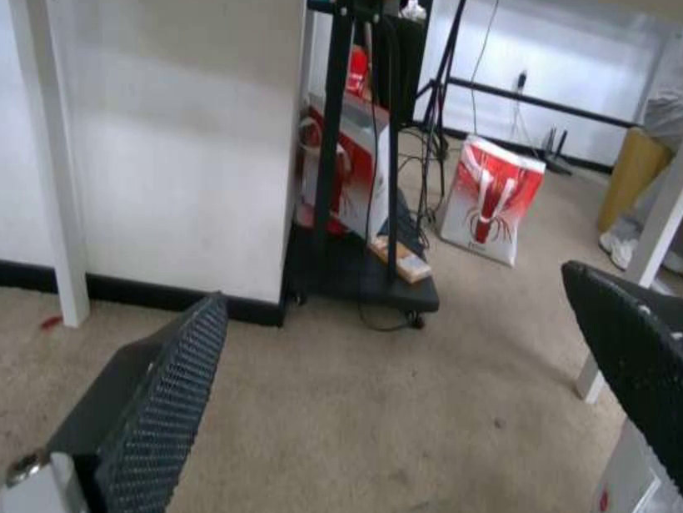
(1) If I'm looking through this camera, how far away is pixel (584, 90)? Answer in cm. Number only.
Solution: 284.0
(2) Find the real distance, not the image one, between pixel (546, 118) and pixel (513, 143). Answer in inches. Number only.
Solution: 10.4
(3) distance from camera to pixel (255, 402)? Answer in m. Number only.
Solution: 0.810
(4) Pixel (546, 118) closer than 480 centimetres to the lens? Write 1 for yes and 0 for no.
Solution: 1
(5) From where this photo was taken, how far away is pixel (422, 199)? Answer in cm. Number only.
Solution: 149.6
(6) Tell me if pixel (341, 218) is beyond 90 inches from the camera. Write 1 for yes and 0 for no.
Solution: 0
